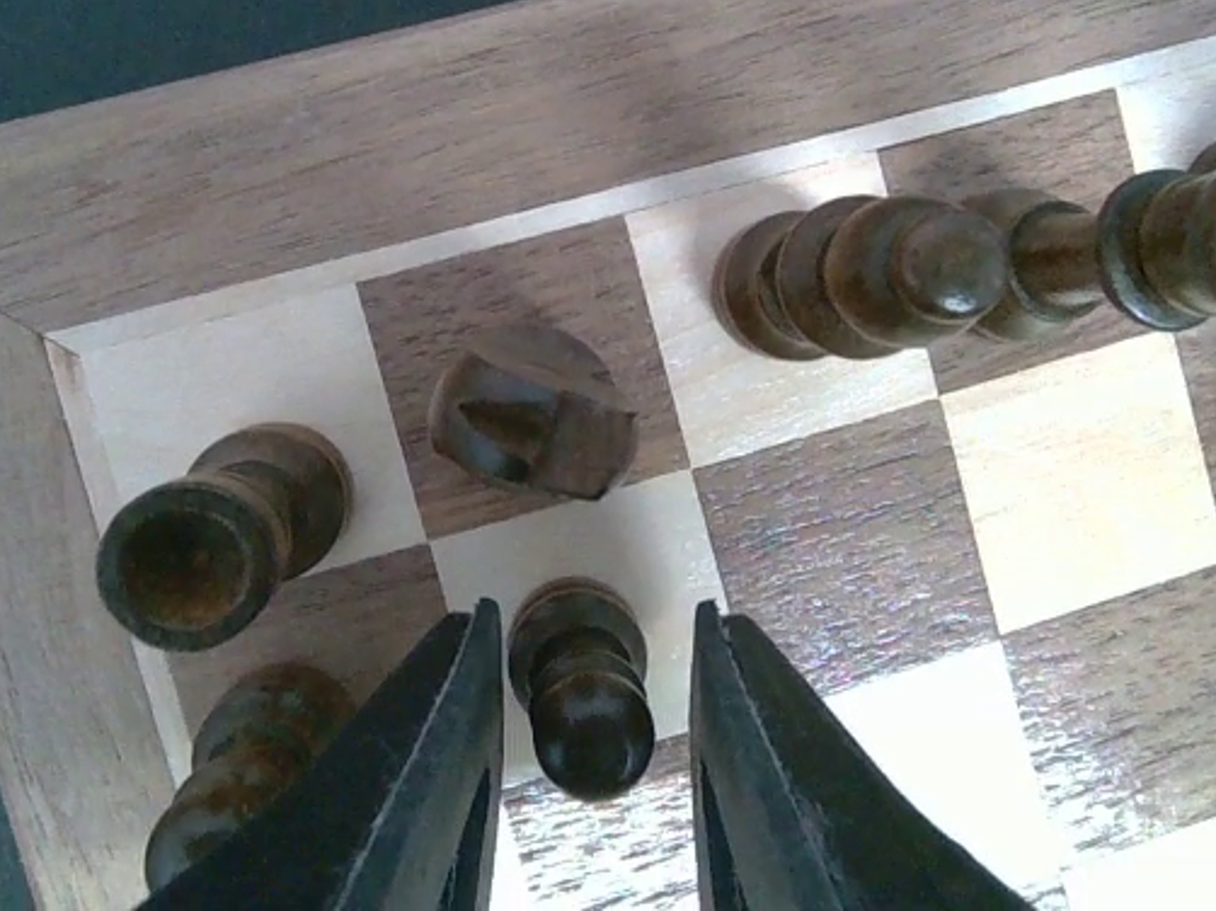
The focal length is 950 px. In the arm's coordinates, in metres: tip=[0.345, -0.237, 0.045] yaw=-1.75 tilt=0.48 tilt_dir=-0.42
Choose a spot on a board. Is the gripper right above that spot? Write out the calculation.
Board: at (1013, 553)
Spot straight below the gripper: (601, 663)
Offset right in the picture ≈ 0.050 m
Offset up in the picture ≈ 0.008 m
Picture right, in the arm's axes = (cos(yaw), sin(yaw)) = (cos(-1.75), sin(-1.75)) = (-0.178, -0.984)
Picture up, in the arm's axes = (-sin(yaw), cos(yaw)) = (0.984, -0.178)
Move = offset right · picture right + offset up · picture up = 0.050 · (-0.178, -0.984) + 0.008 · (0.984, -0.178) = (-0.001, -0.051) m
Target = tip + move = (0.345, -0.237) + (-0.001, -0.051) = (0.344, -0.288) m
Length of the move = √((-0.001)² + (-0.051)²) = 0.051 m
Lined up (within 0.02 m)? 0.051 ≥ 0.02, so no
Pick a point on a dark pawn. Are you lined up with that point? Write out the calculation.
Dark pawn: at (577, 643)
Spot straight below the gripper: (601, 663)
Offset right in the picture ≈ -0.003 m
Offset up in the picture ≈ 0.003 m
Picture right, in the arm's axes = (cos(yaw), sin(yaw)) = (cos(-1.75), sin(-1.75)) = (-0.178, -0.984)
Picture up, in the arm's axes = (-sin(yaw), cos(yaw)) = (0.984, -0.178)
Move = offset right · picture right + offset up · picture up = -0.003 · (-0.178, -0.984) + 0.003 · (0.984, -0.178) = (0.003, 0.002) m
Target = tip + move = (0.345, -0.237) + (0.003, 0.002) = (0.348, -0.235) m
Length of the move = √(0.003² + 0.002²) = 0.004 m
Lined up (within 0.02 m)? 0.004 < 0.02, so yes
